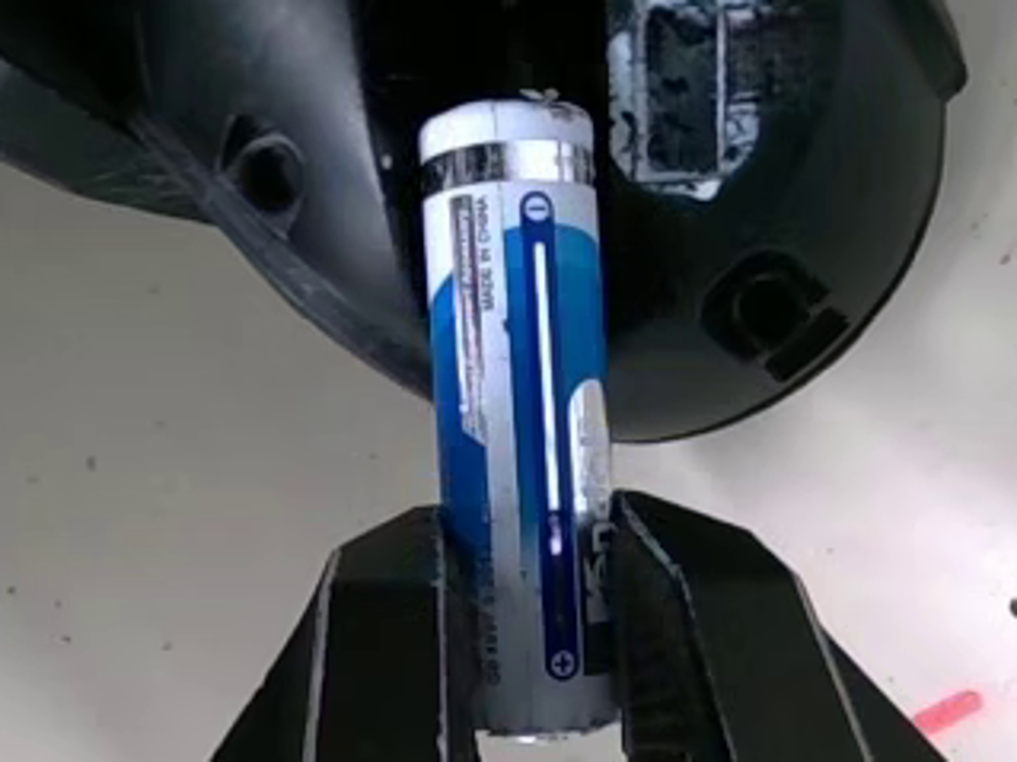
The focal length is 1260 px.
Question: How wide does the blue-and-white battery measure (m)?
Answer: Roughly 0.012 metres

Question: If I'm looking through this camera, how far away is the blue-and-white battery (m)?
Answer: Roughly 0.092 metres

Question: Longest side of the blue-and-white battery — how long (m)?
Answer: Roughly 0.046 metres

